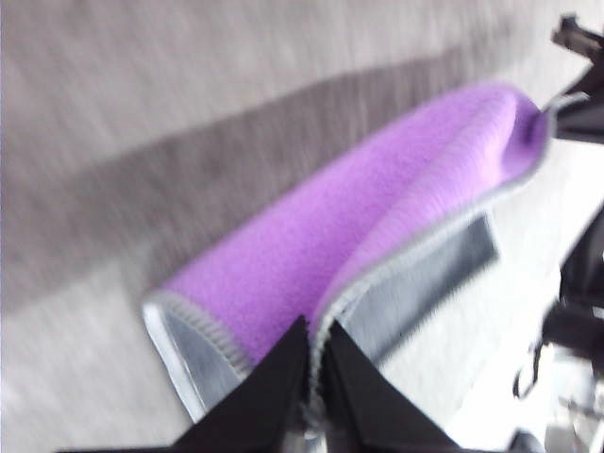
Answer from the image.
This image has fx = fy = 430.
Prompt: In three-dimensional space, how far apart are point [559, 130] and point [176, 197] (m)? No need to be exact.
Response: roughly 0.20 metres

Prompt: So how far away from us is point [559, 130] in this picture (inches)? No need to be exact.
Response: 9 inches from the camera.

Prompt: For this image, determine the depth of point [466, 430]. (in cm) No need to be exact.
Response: Roughly 43 centimetres from the viewpoint.

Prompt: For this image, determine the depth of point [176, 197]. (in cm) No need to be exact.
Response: Estimated at 14 centimetres.

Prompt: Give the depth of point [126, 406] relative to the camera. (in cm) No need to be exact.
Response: Its depth is about 15 centimetres.

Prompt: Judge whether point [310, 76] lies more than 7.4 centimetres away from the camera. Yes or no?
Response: yes

